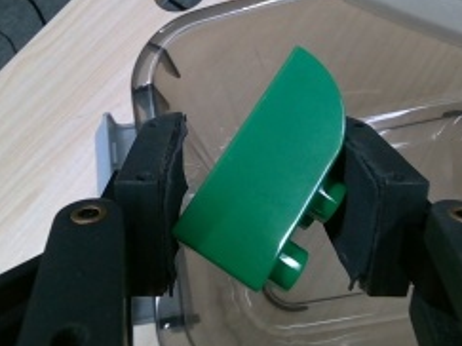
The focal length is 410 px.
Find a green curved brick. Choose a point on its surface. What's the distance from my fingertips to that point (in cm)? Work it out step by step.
Where the fingertips would meet: at (251, 155), depth ≈ 11.4 cm
Green curved brick: at (269, 189), depth ≈ 8.6 cm
Ahead = object depth - fingertip depth = 8.6 - 11.4 = -2.8 cm
Right of the fingertips ≈ 0.1 cm
Down from the fingertips ≈ 0.5 cm
Distance = √(ahead² + right² + down²) = √((-2.8)² + 0.1² + 0.5²) = 2.8 cm
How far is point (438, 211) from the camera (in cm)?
7.0
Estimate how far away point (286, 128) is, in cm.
9.1
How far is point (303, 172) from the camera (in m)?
0.088
